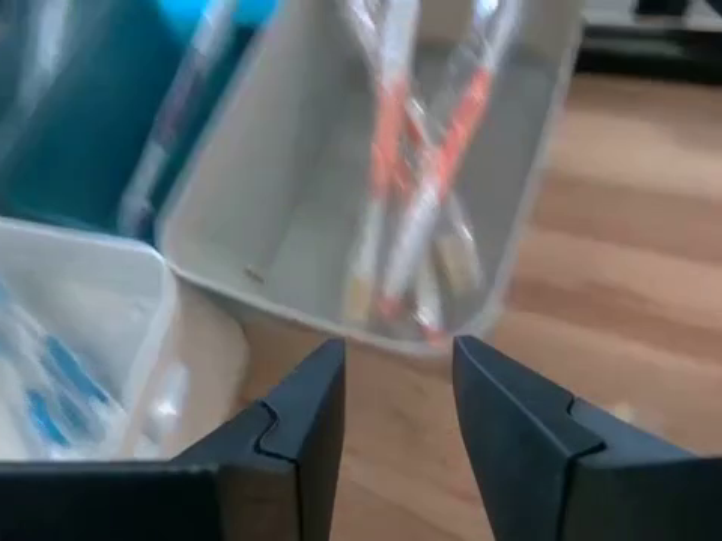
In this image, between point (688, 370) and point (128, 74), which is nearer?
point (688, 370)

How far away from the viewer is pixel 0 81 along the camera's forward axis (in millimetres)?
363

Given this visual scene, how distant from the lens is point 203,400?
8.80 inches

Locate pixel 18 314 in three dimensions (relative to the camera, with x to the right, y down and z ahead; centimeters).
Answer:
(-19.6, 2.5, 27.7)

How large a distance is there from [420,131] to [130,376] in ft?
0.668

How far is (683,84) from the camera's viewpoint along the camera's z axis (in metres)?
0.249

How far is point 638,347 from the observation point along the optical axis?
0.210 m

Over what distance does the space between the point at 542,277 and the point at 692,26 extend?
0.154 meters

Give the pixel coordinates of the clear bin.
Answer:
[319, 196]

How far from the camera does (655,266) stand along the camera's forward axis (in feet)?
0.722

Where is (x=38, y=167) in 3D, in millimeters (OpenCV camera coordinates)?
(-182, -58, 272)

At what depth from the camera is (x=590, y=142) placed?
0.252m

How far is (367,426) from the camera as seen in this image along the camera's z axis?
0.750 ft

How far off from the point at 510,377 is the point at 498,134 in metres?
0.203

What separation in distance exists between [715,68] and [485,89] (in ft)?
0.402

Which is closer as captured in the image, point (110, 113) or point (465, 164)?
point (465, 164)

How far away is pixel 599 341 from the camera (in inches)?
8.46

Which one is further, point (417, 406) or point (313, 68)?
point (313, 68)
